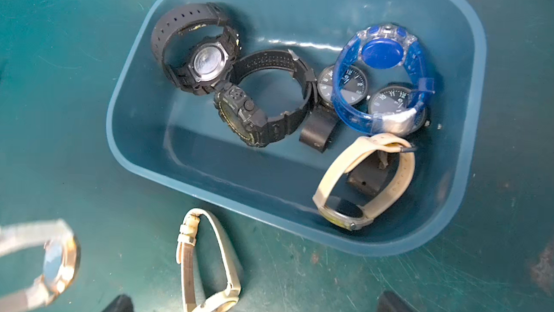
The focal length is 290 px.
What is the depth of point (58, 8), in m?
0.41
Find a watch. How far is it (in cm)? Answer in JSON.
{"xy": [260, 129], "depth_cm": 21.4}
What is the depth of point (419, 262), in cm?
19.8
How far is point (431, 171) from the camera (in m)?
0.20
